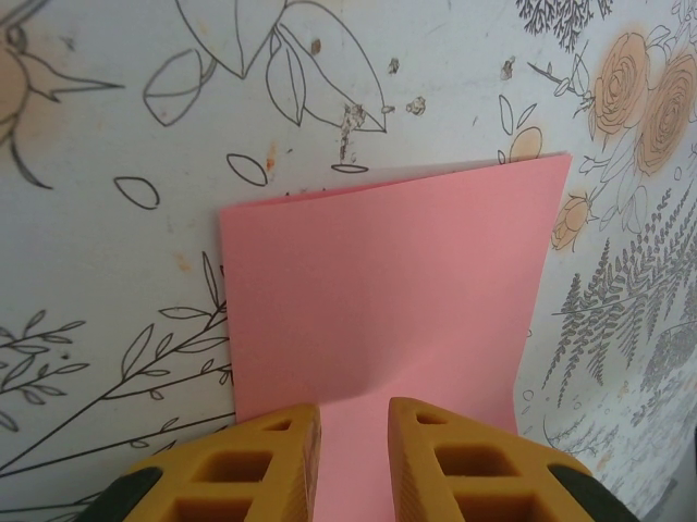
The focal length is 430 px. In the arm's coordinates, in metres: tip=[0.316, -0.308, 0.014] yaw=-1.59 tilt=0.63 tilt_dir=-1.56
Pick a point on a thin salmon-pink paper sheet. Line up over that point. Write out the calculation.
Thin salmon-pink paper sheet: pixel (371, 294)
Where the gripper would land: (343, 411)
Error right in the image ≈ 0.007 m
Error up in the image ≈ 0.028 m
Image right, in the arm's axes = (cos(yaw), sin(yaw)) = (cos(-1.59), sin(-1.59)) = (-0.019, -1.000)
Image up, in the arm's axes = (-sin(yaw), cos(yaw)) = (1.000, -0.019)
Move = error right × image right + error up × image up = 0.007 × (-0.019, -1.000) + 0.028 × (1.000, -0.019) = (0.028, -0.008) m
New position = tip + move = (0.316, -0.308) + (0.028, -0.008) = (0.344, -0.316) m
Distance to move = √(0.028² + (-0.008)²) = 0.029 m
Already lined up (within 0.02 m)? 0.029 ≥ 0.02, so no
